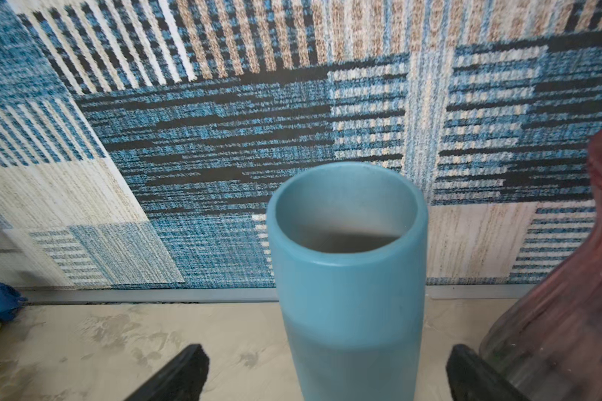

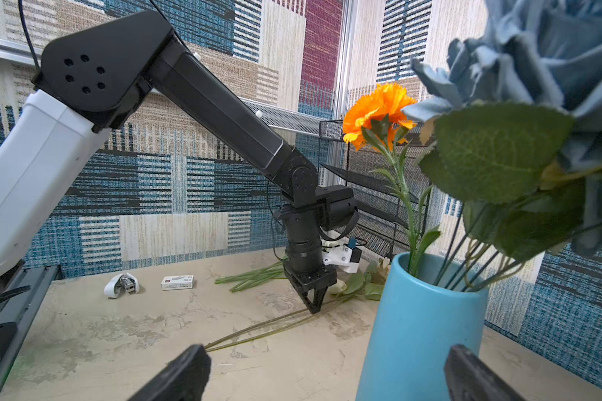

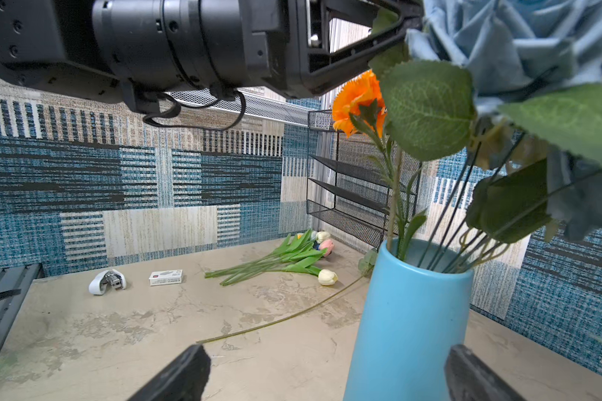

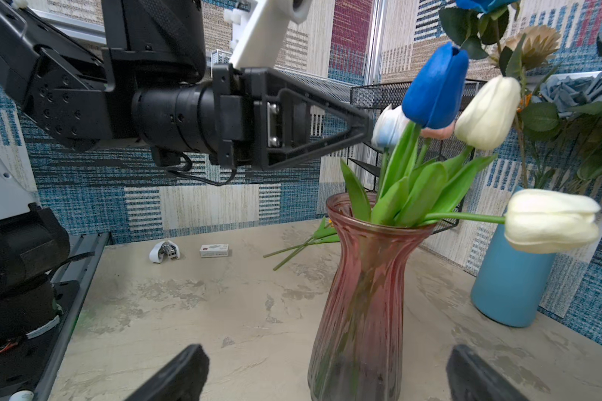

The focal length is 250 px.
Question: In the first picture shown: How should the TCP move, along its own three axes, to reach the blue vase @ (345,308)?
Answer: 0.8 centimeters right, then 1.3 centimeters up, then 1.2 centimeters forward

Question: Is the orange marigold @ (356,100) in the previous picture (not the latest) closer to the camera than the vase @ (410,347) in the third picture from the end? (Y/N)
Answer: N

